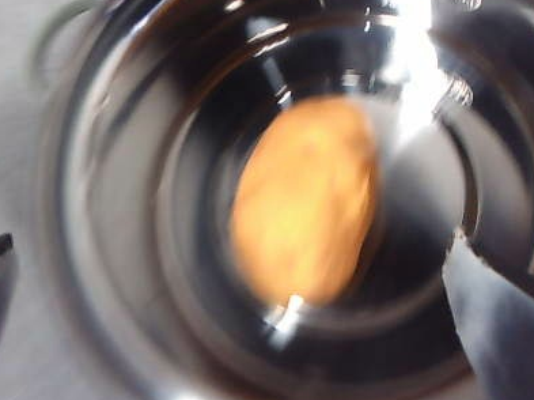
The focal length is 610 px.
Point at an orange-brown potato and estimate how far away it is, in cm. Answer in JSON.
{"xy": [305, 203], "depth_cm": 25.3}
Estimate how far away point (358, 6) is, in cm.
31.2
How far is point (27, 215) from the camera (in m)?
0.415
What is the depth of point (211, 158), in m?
0.347
